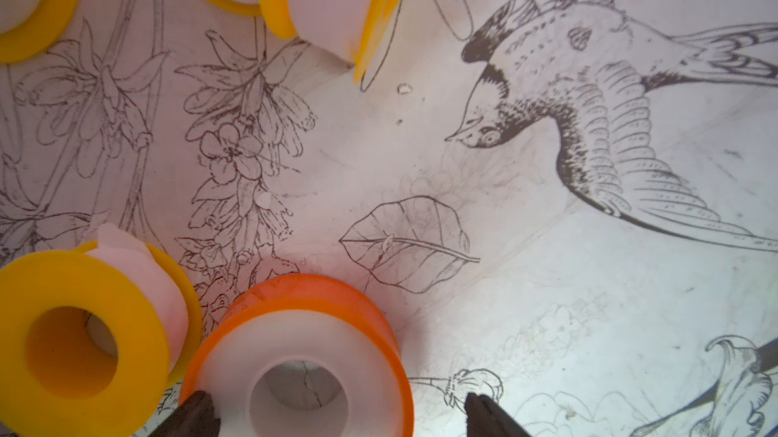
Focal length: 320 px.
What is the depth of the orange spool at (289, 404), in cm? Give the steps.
Actual size ≈ 5.4 cm
Edges: (222, 425), (404, 371)
Size in the image = √((404 - 222)² + (425 - 371)²) = 190 px
Distance = focal length · actual size / size in the image = 320 · 5.4 / 190 = 9.1 cm
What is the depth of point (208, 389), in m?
0.088
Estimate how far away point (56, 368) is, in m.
0.100
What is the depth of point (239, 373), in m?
0.088
